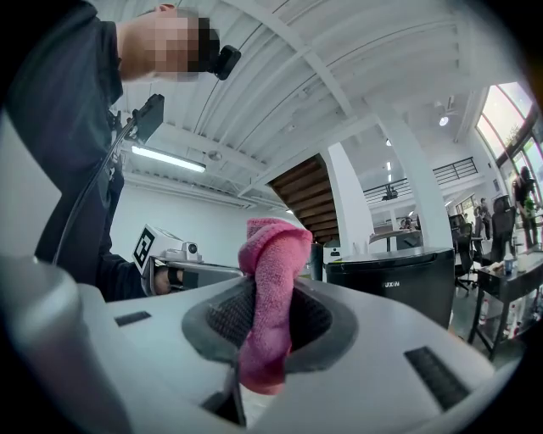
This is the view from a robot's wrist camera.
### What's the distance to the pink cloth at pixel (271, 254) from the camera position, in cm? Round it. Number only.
9

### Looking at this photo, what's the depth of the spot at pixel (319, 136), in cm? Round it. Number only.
158

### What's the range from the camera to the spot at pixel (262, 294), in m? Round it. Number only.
0.08

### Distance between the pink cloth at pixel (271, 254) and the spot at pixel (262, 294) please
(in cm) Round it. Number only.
3

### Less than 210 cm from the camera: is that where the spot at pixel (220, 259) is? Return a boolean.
false

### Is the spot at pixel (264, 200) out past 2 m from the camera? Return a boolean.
true

